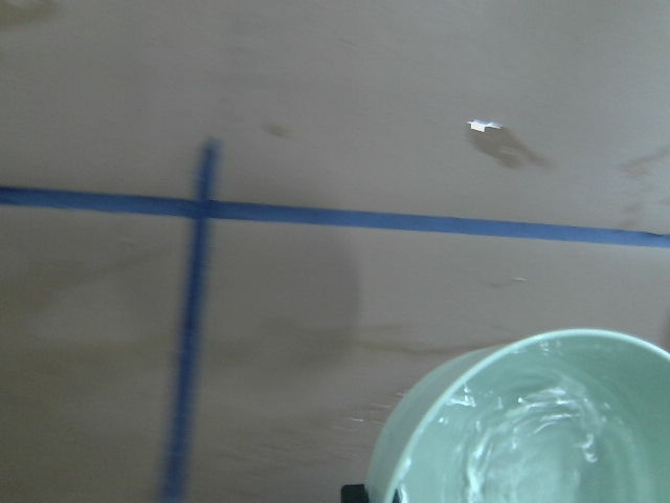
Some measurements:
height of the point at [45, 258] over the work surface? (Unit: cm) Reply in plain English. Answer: Its height is 0.0 cm.
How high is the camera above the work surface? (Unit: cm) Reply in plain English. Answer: It's 27.1 cm up.
